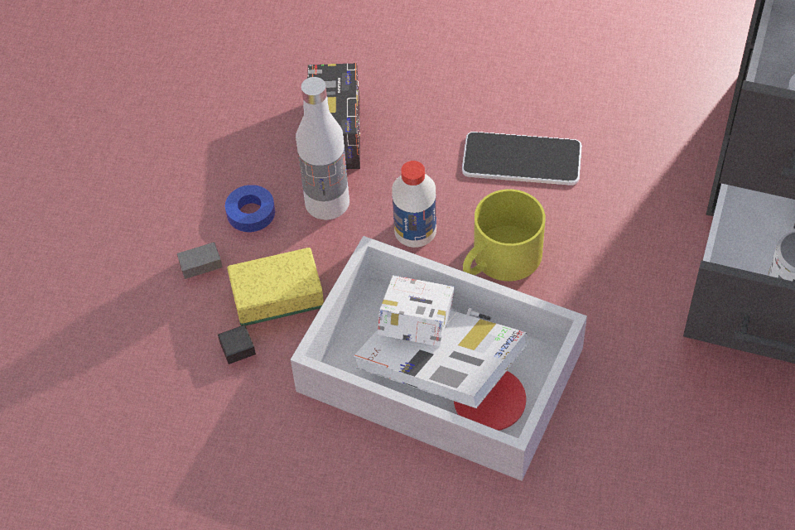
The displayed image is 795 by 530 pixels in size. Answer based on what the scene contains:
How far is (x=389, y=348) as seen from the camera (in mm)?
1769

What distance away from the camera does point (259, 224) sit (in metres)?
1.926

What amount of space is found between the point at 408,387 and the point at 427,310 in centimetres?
10.6

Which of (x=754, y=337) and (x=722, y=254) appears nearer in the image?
(x=754, y=337)

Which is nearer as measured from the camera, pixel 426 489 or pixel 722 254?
pixel 426 489

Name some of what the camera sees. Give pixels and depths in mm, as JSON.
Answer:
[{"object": "mug", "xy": [507, 227], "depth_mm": 1920}, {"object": "phone", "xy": [522, 158], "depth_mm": 1981}]

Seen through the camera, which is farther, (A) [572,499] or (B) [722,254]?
(B) [722,254]

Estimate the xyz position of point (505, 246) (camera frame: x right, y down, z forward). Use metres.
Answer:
(0.135, -0.023, 1.814)

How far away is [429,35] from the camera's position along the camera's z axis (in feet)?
6.997

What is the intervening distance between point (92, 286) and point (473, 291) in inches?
19.71

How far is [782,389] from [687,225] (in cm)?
26.6

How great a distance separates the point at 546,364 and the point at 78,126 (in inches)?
29.76

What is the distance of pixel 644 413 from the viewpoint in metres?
1.756

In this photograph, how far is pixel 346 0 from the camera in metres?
2.180

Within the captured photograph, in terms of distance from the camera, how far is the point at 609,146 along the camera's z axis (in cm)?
199.9

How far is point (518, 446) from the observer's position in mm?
1652

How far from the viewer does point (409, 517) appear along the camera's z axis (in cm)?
168.8

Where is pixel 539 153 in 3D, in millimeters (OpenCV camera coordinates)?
(194, -152, 1985)
